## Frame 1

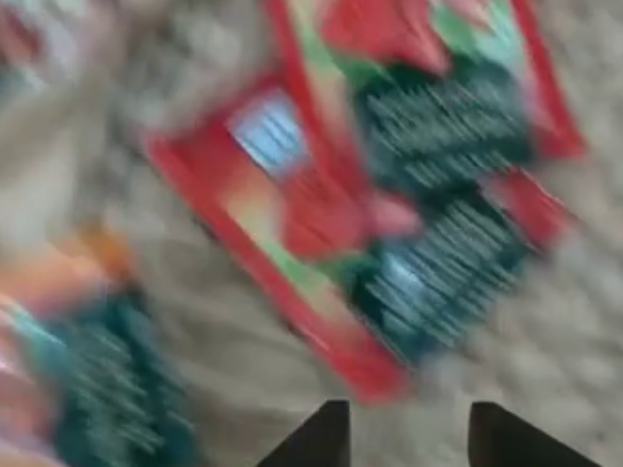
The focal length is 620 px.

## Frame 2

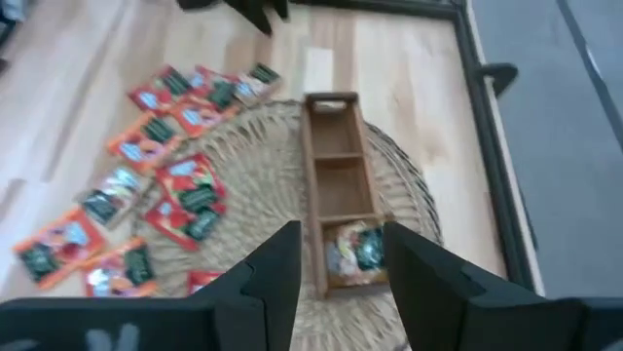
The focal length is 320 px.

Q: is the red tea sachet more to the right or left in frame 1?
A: right
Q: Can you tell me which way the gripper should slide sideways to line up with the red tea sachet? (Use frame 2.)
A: left
